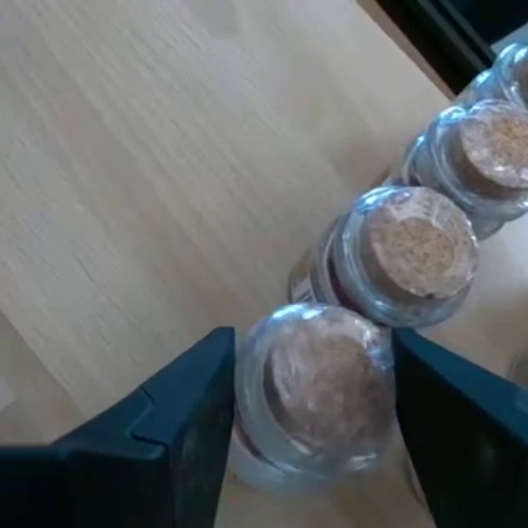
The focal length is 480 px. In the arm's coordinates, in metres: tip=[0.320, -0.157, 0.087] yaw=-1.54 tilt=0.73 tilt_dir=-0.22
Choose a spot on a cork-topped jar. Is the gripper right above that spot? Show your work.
Cork-topped jar: at (323, 385)
Where the gripper would land: (316, 346)
Error right in the image ≈ -0.003 m
Error up in the image ≈ -0.010 m
Image right, in the arm's axes = (cos(yaw), sin(yaw)) = (cos(-1.54), sin(-1.54)) = (0.031, -1.000)
Image up, in the arm's axes = (-sin(yaw), cos(yaw)) = (1.000, 0.031)
Move = error right * image right + error up * image up = -0.003 * (0.031, -1.000) + (-0.010) * (1.000, 0.031) = (-0.010, 0.003) m
Goal = tip + move = (0.320, -0.157) + (-0.010, 0.003) = (0.310, -0.154) m
Distance to move = sqrt((-0.010)^2 + 0.003^2) = 0.010 m
Lined up (within 0.02 m)? 0.010 < 0.02, so yes
